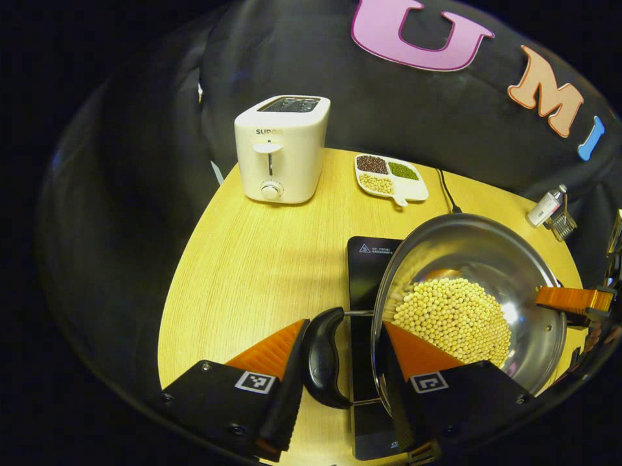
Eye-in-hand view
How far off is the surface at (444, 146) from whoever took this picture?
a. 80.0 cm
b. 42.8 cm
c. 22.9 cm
b
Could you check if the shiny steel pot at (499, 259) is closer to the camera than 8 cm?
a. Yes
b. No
b
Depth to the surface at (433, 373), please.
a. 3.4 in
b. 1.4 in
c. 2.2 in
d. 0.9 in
c
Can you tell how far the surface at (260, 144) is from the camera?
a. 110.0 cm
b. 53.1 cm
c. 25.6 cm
c
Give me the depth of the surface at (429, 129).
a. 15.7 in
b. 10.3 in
a
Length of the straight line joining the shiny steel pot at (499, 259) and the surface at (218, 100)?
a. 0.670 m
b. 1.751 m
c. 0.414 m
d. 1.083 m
a
